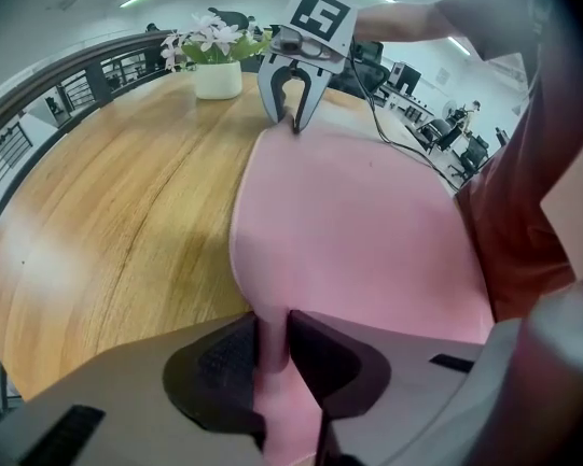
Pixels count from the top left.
Input: In three-dimensional space, how far apart are the surface at (417, 288) and the surface at (283, 164)? Use a full sentence.
Output: The surface at (283, 164) lies at a distance from the surface at (417, 288) of about 19.8 centimeters.
Input: Depth check: which is nearer the camera, the surface at (290, 132) or the surface at (283, 164)? Use a full sentence.
Output: For the surface at (290, 132) versus the surface at (283, 164), closer to the camera is the surface at (283, 164).
Input: How far is the surface at (291, 127) to the surface at (290, 132)? Use a full sentence.
Output: The real-world distance between the surface at (291, 127) and the surface at (290, 132) is approximately 2.3 centimeters.
Input: If I drew a straight line from the surface at (338, 112) to the surface at (418, 221), how long would it be? Use a full sentence.
Output: Going straight from the surface at (338, 112) to the surface at (418, 221) covers 36.3 centimeters.
Input: How far off is the surface at (417, 288) from whoever took this picture? Use a full sentence.
Output: The surface at (417, 288) sits 14.5 centimeters from the camera.
Input: Nearer to camera: the surface at (291, 127), or the surface at (338, 112)? Use a full sentence.
Output: For the surface at (291, 127) versus the surface at (338, 112), closer to the camera is the surface at (291, 127).
